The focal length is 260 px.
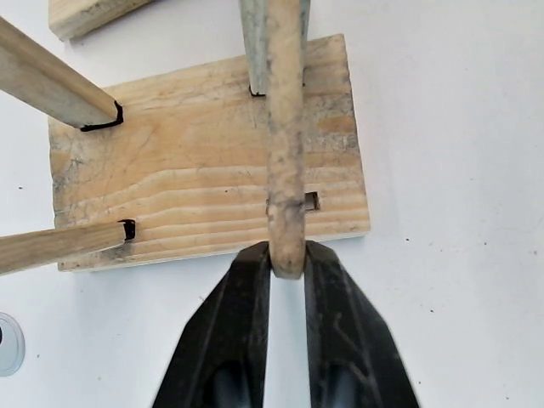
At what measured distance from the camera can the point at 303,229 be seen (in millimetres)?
80

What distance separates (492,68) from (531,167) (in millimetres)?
76

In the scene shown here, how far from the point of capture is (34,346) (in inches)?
8.93

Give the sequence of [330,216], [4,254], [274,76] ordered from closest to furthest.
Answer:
[274,76]
[4,254]
[330,216]

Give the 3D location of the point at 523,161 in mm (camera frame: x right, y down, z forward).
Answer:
(168, -43, 177)

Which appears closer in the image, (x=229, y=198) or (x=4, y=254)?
(x=4, y=254)

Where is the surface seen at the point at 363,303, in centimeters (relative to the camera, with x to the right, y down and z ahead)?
(2.1, 2.0, 6.5)

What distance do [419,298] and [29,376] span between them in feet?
1.111

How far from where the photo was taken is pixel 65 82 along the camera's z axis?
5.03 inches

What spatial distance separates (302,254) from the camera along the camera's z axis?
0.081 meters

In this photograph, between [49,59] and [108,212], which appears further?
[108,212]

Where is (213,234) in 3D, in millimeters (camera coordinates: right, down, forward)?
(-42, 7, 164)

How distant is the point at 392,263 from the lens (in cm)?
18.0

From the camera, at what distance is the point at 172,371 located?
0.055 meters

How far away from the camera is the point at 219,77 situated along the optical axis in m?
0.170

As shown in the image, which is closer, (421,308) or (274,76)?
(274,76)

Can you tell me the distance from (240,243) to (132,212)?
0.251 feet

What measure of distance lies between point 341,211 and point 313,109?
68mm

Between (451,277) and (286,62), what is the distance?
177 millimetres

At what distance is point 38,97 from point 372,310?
0.176 meters

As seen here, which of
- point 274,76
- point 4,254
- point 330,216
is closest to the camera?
point 274,76

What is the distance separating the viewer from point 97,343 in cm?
21.5

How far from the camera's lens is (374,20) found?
19.1 cm
